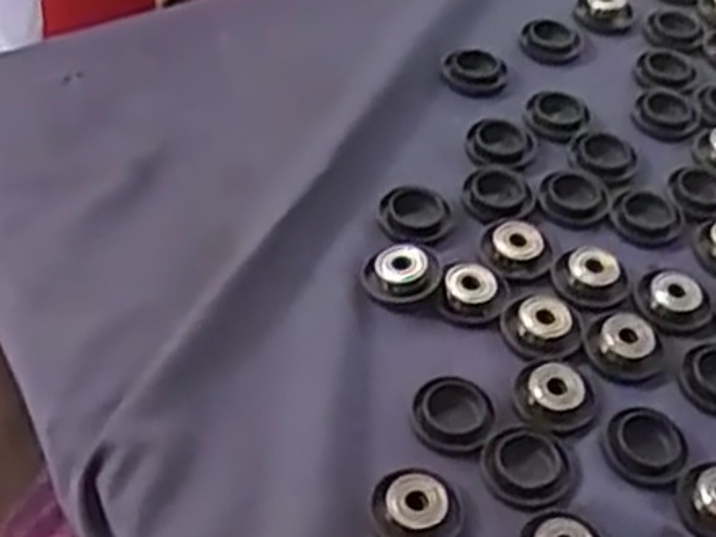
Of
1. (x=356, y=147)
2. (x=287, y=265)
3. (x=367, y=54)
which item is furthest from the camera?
(x=367, y=54)

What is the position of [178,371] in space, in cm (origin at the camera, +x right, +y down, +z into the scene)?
(-6.8, 3.9, 43.4)

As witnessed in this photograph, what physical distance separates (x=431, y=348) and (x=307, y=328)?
5.1 centimetres

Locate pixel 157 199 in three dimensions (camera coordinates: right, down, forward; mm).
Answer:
(-90, -31, 510)

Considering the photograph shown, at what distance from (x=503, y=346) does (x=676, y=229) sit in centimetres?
11.3

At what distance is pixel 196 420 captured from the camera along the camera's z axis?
0.421 meters

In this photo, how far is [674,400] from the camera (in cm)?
44.8

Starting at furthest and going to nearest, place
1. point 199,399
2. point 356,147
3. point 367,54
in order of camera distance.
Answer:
point 367,54 > point 356,147 > point 199,399

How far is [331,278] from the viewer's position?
0.478 metres

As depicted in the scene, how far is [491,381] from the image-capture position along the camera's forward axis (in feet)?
1.476

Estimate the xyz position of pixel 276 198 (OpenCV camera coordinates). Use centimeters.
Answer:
(-3.6, -3.1, 50.2)

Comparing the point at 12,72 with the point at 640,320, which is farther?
the point at 12,72

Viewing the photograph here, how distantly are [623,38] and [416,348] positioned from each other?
0.821 feet

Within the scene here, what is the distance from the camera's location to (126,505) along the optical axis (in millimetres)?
406

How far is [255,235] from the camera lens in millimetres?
485

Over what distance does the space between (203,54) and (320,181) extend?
11.6cm

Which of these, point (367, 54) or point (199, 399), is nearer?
point (199, 399)

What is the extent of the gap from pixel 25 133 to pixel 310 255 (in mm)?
155

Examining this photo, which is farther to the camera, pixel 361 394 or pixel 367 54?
pixel 367 54

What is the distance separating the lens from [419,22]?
0.607 m

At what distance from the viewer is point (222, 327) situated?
1.478 feet

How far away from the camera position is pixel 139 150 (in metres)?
0.524

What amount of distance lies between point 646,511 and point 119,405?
19.9 cm
